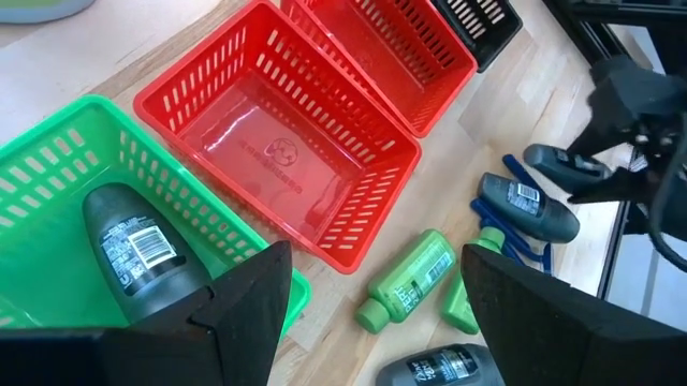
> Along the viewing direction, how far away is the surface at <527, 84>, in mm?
roughly 437 millimeters
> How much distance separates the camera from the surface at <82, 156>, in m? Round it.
roughly 0.18 meters
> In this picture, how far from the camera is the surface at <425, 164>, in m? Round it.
roughly 0.33 meters
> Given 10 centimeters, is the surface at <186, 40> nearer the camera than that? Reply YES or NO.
NO
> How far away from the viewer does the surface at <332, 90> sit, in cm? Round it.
roughly 25 centimeters
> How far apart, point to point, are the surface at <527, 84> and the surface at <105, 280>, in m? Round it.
roughly 0.48 meters
